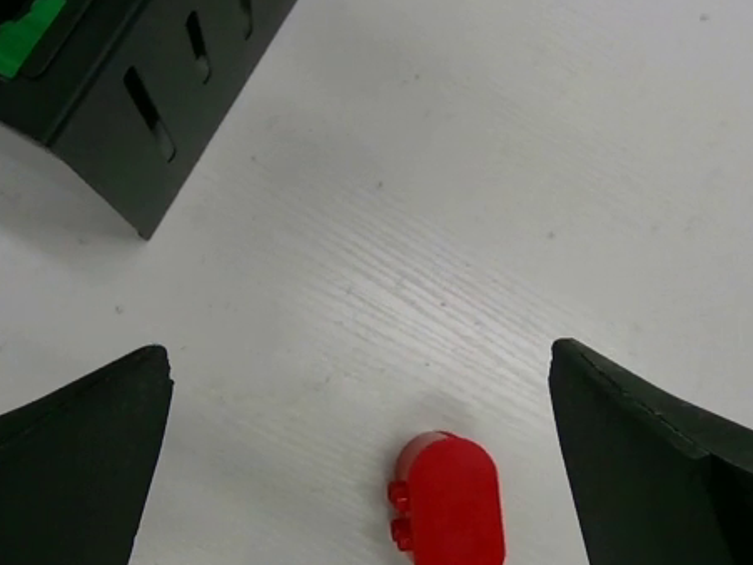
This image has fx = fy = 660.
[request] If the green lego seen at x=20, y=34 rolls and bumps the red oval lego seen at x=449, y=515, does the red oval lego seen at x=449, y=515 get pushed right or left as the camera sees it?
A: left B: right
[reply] B: right
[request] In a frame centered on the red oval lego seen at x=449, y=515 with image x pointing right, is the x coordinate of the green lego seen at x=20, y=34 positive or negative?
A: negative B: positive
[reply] A: negative
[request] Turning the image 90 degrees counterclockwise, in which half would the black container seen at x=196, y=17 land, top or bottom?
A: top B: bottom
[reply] B: bottom
